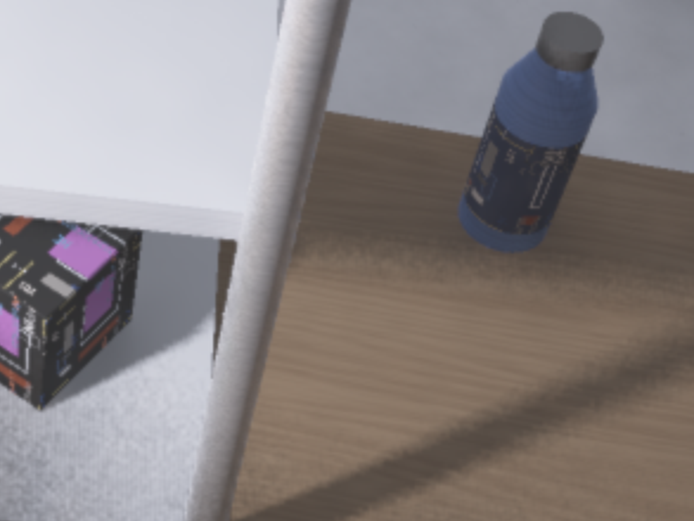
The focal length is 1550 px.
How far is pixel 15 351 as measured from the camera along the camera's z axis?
68.4cm

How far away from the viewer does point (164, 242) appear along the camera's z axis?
2.573 ft

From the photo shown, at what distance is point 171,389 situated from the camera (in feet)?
2.385

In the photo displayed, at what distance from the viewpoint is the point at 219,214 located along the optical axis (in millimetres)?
519

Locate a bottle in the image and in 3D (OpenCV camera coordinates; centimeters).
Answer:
(534, 136), at (9.2, -6.2, 77.8)

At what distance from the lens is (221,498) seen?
636 mm

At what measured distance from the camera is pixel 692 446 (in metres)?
0.781
